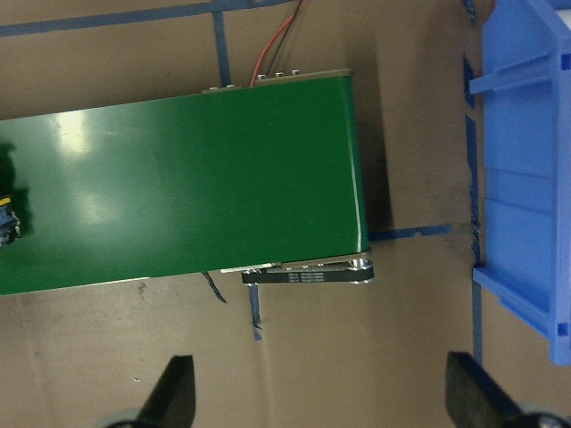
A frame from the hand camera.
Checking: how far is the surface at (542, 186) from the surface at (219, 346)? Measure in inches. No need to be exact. It comes to 14 in.
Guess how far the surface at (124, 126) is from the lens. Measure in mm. It's 345 mm away.
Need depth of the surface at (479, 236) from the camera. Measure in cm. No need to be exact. Looks like 44 cm.
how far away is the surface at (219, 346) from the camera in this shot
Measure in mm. Somewhere near 454 mm.
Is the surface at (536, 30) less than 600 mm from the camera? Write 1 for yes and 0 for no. 1
